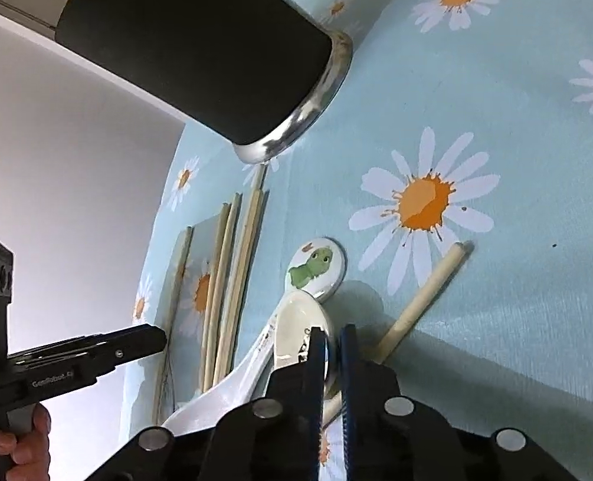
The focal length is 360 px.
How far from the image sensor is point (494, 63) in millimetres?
124

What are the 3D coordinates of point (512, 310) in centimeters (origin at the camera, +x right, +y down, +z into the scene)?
(6.3, 2.1, 9.1)

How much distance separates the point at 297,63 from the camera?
19.6 cm

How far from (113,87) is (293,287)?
1749 millimetres

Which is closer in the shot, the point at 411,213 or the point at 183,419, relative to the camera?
the point at 411,213

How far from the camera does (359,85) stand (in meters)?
0.189

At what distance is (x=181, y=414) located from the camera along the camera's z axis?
0.563 ft

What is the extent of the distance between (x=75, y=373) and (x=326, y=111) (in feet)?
0.689

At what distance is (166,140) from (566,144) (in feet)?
5.791

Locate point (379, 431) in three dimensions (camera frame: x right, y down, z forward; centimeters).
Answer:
(1.8, 4.3, 7.3)

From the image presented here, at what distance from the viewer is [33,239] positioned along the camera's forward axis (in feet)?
3.632

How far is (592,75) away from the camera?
88mm

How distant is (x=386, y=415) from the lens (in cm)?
7.4

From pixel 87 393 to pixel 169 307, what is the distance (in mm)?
1178

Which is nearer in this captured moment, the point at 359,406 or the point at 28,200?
the point at 359,406

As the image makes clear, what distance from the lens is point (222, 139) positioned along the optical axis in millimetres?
313

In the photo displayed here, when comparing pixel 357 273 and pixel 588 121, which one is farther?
pixel 357 273

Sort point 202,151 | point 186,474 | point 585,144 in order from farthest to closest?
point 202,151 > point 585,144 > point 186,474

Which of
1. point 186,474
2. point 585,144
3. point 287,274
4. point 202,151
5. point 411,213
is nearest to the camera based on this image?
point 186,474

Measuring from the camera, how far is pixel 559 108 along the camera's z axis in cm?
9.7

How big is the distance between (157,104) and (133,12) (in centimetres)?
170.0

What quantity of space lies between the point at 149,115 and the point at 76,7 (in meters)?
1.647

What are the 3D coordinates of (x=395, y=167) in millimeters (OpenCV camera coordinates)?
(41, -31, 148)
